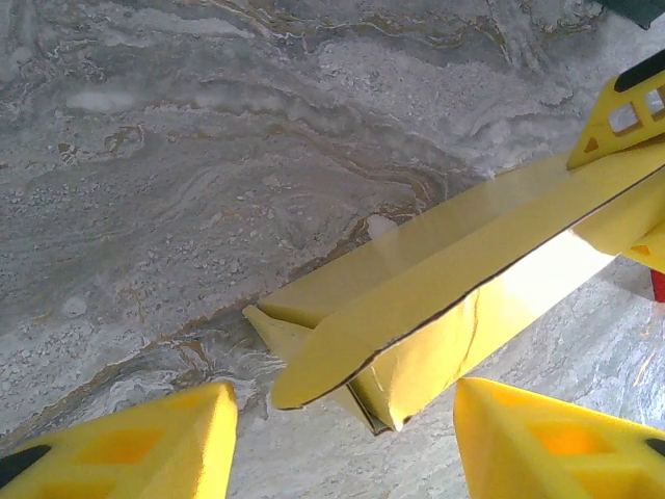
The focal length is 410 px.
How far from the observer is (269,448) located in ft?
0.74

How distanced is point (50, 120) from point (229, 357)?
16.0 cm

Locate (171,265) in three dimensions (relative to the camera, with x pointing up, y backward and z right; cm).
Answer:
(-0.9, -22.5, -9.2)

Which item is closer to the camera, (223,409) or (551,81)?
(223,409)

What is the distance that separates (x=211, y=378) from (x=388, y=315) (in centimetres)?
14.9

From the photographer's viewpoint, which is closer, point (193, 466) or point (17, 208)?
point (193, 466)

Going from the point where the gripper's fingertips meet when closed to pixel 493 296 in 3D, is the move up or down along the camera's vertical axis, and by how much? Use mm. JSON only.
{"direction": "up", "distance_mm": 22}

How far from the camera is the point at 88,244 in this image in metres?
0.21

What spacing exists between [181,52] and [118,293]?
14.8cm

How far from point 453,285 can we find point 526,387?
0.714 ft

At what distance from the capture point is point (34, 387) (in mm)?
196

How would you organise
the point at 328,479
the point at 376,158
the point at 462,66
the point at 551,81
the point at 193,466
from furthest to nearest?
the point at 551,81
the point at 462,66
the point at 376,158
the point at 328,479
the point at 193,466

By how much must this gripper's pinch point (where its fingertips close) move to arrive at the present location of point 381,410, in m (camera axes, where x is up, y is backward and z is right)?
(-0.008, -0.015, 0.010)

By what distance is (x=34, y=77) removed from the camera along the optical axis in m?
0.22

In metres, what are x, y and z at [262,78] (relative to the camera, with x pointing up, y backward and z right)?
(0.110, -0.260, -0.048)

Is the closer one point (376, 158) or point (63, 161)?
point (63, 161)

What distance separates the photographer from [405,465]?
250 millimetres

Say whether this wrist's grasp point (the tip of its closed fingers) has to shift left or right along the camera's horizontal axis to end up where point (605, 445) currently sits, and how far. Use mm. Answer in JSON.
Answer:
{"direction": "right", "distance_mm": 41}

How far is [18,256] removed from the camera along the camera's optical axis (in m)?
0.20

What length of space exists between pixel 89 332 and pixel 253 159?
130mm

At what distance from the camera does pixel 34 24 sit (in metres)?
0.22

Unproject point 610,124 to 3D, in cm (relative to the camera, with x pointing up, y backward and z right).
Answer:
(4.9, -15.9, 10.7)

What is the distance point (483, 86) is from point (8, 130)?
1.028ft

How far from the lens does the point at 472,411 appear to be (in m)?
0.08

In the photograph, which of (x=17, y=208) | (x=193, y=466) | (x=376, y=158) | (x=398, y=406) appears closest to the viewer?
(x=193, y=466)

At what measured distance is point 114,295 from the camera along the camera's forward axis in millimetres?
214

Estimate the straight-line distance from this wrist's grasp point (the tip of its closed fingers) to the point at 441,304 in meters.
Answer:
0.04
